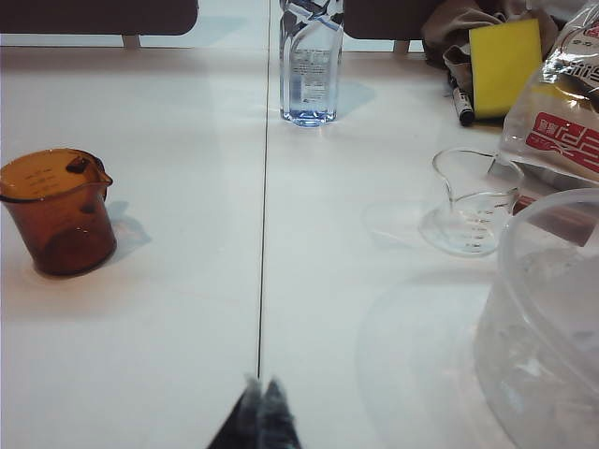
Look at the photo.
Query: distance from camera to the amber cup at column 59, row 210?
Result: 24.2 centimetres
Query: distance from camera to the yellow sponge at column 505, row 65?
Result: 45.4 centimetres
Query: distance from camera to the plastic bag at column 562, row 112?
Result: 33.6 centimetres
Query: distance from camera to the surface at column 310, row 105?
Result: 43.8 centimetres
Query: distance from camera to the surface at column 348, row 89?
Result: 53.6 centimetres
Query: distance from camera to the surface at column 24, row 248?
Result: 28.8 centimetres
